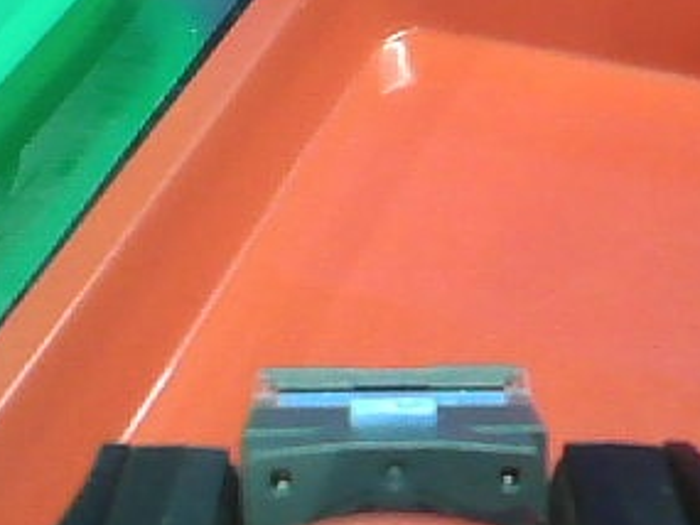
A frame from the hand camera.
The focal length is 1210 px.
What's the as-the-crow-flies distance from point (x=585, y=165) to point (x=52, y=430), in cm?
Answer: In the real scene, point (x=585, y=165) and point (x=52, y=430) are separated by 14.5 cm, point to point.
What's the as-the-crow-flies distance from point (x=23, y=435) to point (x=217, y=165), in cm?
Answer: In the real scene, point (x=23, y=435) and point (x=217, y=165) are separated by 8.3 cm, point to point.
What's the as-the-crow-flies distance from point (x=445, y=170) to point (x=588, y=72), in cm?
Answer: In the real scene, point (x=445, y=170) and point (x=588, y=72) are separated by 5.0 cm, point to point.
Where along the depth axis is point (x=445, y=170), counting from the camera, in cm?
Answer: Point (x=445, y=170) sits 31.8 cm from the camera.
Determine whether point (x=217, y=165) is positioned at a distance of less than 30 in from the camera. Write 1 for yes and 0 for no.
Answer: 1
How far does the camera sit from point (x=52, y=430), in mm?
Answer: Relative to the camera, point (x=52, y=430) sits at a depth of 271 mm.
